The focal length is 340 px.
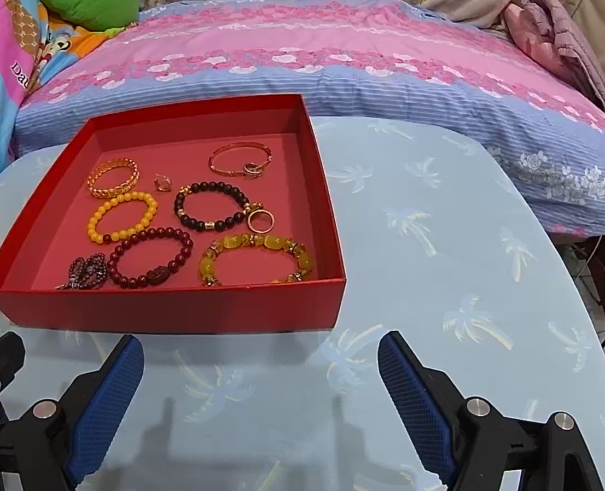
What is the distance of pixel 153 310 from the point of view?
17.2 centimetres

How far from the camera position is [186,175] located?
0.307m

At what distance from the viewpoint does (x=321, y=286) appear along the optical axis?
0.546ft

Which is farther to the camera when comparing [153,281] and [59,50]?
[59,50]

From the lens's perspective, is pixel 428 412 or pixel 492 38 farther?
pixel 492 38

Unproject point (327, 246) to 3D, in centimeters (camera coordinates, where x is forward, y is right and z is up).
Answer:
(21.1, 1.6, 0.0)

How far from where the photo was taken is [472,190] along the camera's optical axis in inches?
12.06

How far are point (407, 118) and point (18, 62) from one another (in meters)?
0.663

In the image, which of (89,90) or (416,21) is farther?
(416,21)

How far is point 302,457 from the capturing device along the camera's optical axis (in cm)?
15.3

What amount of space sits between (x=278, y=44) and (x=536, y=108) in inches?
18.04

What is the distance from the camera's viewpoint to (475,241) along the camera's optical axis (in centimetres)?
25.9

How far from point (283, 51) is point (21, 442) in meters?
0.572

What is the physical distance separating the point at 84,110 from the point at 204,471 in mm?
478

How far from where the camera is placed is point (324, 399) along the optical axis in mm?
176

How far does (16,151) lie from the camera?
0.409 m

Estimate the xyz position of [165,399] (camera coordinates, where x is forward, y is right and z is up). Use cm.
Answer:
(16.9, -7.7, -8.9)

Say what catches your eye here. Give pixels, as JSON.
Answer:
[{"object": "red bead bracelet", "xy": [149, 257]}, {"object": "yellow bead bracelet", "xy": [121, 217]}, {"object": "gold chain bangle", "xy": [114, 177]}, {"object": "dark tangled strand", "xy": [87, 270]}, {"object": "dark bead bracelet", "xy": [211, 205]}, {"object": "light blue glass table", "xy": [423, 265]}]
